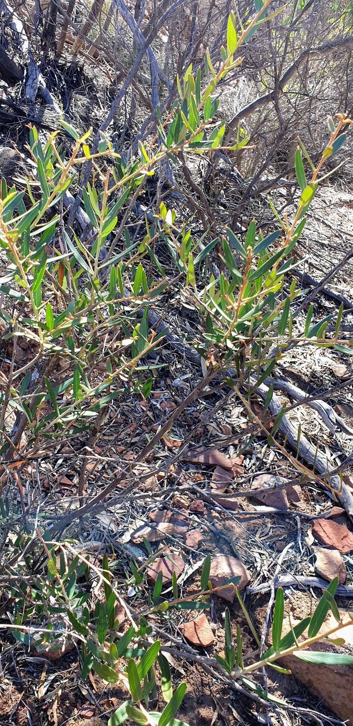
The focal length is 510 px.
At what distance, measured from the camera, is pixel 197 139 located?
50.9 inches

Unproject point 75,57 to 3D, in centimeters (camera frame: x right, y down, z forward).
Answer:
(-83, -252, 421)

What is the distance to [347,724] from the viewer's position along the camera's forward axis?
185cm

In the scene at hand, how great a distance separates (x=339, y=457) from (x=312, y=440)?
17 cm

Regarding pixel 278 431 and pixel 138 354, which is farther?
pixel 278 431

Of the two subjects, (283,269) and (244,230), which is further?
(244,230)

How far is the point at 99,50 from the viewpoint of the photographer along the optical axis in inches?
150

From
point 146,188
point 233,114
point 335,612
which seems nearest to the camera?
point 335,612

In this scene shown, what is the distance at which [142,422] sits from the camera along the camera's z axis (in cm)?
262

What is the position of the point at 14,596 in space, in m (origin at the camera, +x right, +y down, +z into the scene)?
(-0.48, 0.70, 1.52)

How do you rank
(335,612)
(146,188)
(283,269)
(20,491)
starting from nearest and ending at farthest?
(335,612) < (283,269) < (20,491) < (146,188)

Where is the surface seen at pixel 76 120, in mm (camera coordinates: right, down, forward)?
(-767, -1855, 3896)

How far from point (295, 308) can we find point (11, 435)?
220 centimetres

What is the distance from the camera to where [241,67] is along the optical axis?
3.77 meters

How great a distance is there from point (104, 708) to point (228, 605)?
1.99 ft

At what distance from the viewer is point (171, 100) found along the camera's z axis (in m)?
2.67

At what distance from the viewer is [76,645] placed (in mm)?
1617

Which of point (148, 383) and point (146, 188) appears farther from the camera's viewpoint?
point (146, 188)

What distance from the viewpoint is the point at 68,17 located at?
3.89m

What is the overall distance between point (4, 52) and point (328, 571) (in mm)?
3986

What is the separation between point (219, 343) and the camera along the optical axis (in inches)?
52.2

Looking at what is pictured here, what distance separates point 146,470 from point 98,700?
880 mm

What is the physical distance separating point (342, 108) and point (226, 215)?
1140 mm
